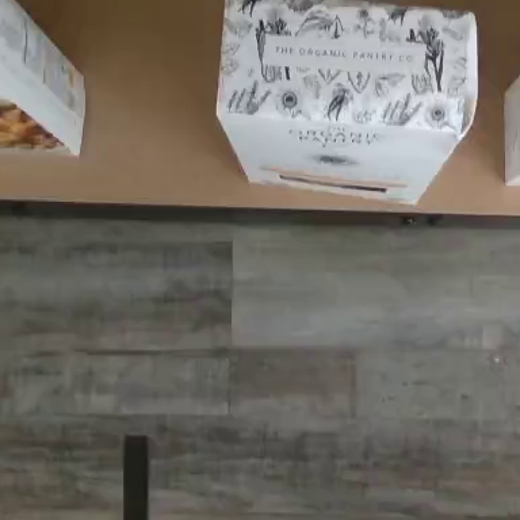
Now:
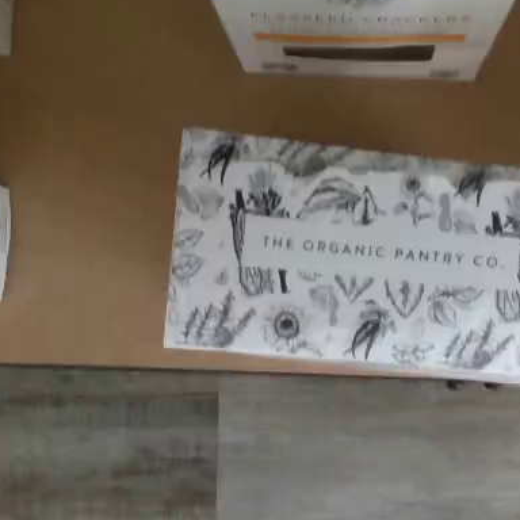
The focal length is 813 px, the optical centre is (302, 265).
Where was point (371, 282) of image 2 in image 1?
[339, 72]
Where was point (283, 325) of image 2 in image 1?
[287, 100]
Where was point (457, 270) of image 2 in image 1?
[389, 63]
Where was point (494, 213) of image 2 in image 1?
[411, 29]
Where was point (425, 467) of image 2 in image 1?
[387, 295]
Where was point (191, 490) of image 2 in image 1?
[213, 313]
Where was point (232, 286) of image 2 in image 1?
[257, 77]
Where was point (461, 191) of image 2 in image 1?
[392, 17]
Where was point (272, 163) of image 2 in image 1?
[281, 3]
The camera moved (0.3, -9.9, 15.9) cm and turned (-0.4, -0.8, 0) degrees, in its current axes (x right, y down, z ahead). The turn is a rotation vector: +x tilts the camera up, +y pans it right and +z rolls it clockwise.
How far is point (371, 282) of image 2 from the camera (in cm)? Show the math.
Same point in image 1: (339, 72)
Lens distortion: small
Corrected for the turn = (339, 72) rotated by (0.4, 0.8, 0) degrees = (350, 66)
Shift in y = 66 - 282 = -216 px
Pixels from centre = 66 - 265 = -199 px
Depth = (focal length * move down - pixels from centre * move ahead) / shift = (813 * (-9.9) - (-199) * 15.9) / (-216) = (-8048.7 - (-3164.1)) / (-216) = -4884.6 / (-216) = 22.6 cm
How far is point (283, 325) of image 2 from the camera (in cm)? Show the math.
Same point in image 1: (287, 100)
Lens distortion: small
Corrected for the turn = (287, 100) rotated by (0.4, 0.8, 0) degrees = (298, 94)
Shift in y = 94 - 325 = -231 px
Pixels from centre = 94 - 265 = -171 px
Depth = (focal length * move down - pixels from centre * move ahead) / shift = (813 * (-9.9) - (-171) * 15.9) / (-231) = (-8048.7 - (-2718.9)) / (-231) = -5329.8 / (-231) = 23.1 cm
